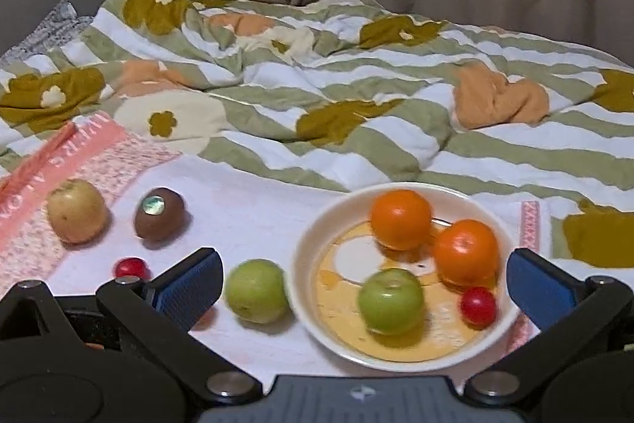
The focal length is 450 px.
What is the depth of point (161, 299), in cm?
9.1
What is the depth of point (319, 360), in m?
0.33
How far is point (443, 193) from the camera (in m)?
0.43
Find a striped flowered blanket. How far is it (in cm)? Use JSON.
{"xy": [336, 91], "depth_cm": 102.0}
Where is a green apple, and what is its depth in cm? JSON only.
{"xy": [390, 299], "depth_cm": 31.9}
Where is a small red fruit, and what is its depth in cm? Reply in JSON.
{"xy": [477, 304], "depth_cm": 33.1}
